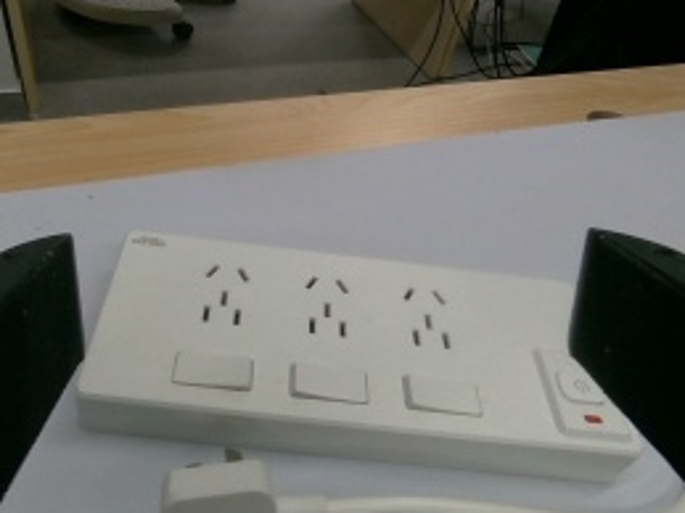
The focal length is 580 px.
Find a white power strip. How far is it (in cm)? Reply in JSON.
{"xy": [281, 350], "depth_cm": 22.7}
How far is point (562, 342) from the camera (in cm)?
24.7
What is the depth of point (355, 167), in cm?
36.0
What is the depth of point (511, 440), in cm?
21.1
